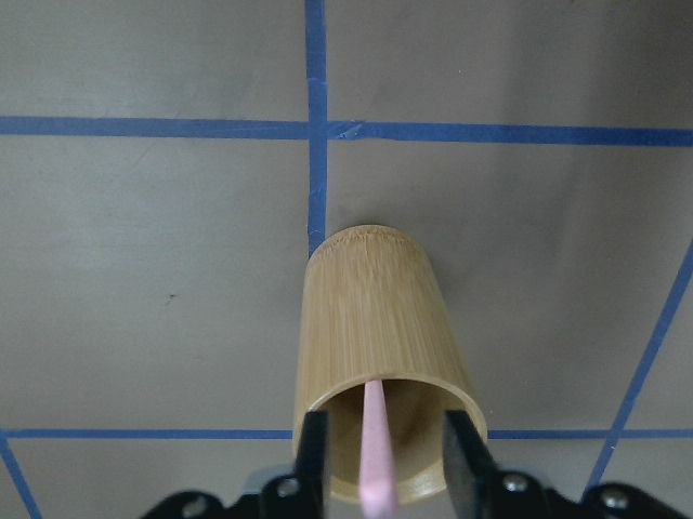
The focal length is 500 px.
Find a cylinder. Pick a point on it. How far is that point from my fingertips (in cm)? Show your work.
Where the fingertips would meet: pixel (386, 444), depth ≈ 16.0 cm
Cylinder: pixel (374, 314), depth ≈ 22.4 cm
Forward = object depth − fingertip depth = 22.4 − 16.0 = 6.4 cm
Right of the fingertips ≈ -0.1 cm
Down from the fingertips ≈ -3.4 cm
Distance = √(forward² + right² + down²) = √(6.4² + (-0.1)² + (-3.4)²) = 7.2 cm
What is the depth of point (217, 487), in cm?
42.2
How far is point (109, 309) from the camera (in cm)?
32.7
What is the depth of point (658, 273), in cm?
32.4
